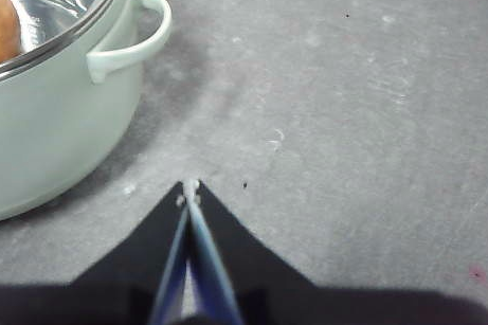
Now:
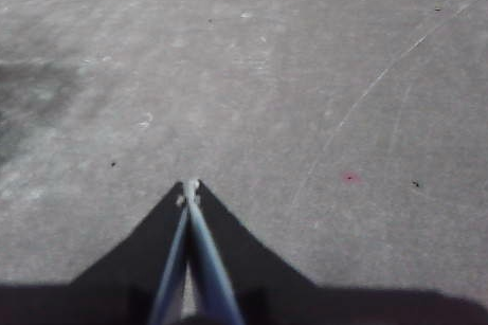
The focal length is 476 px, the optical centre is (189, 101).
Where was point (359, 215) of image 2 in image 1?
hidden
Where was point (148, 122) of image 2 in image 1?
[279, 141]
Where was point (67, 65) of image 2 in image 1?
[196, 38]
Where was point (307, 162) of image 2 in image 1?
[437, 243]
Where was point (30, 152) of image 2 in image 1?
[165, 147]
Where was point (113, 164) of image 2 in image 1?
[245, 186]
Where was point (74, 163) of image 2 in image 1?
[208, 173]
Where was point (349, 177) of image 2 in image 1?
[477, 274]
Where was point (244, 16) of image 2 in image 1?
[385, 20]
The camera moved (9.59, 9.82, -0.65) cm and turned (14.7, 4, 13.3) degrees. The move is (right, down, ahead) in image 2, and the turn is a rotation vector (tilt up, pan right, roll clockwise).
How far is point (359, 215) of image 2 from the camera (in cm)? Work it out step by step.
Match in image 1: hidden, so can't triangulate
Depth by eye ≈ 27.1 cm
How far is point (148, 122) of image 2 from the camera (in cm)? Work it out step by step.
Match in image 1: (279, 141)
Lens distortion: small
With the camera's turn undone = (279, 141) rotated by (-14.7, -4, -13.3) degrees = (270, 248)
Shift in y = 248 - 122 = 126 px
Pixels from centre = 248 - 101 = 147 px
Depth = (focal length · move down - pixels from centre · move ahead) / shift = (476 · 9.82 - 147 · (-0.65)) / 126 = (4674.32 - (-95.55)) / 126 = 4769.87 / 126 = 37.9 cm
